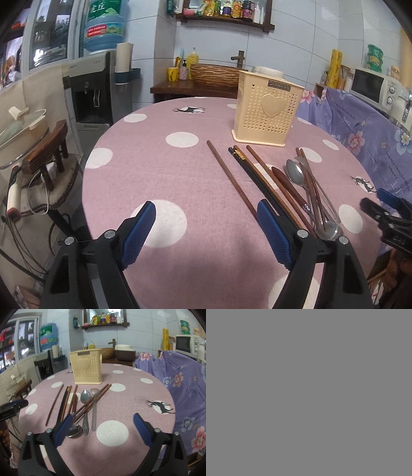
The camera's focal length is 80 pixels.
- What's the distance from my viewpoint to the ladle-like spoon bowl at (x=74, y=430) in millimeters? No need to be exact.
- 150 millimeters
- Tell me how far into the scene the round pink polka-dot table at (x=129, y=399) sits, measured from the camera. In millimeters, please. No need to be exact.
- 255 millimeters
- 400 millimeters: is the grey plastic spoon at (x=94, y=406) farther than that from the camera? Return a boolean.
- False
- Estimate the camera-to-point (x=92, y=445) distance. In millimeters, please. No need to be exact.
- 133 millimeters
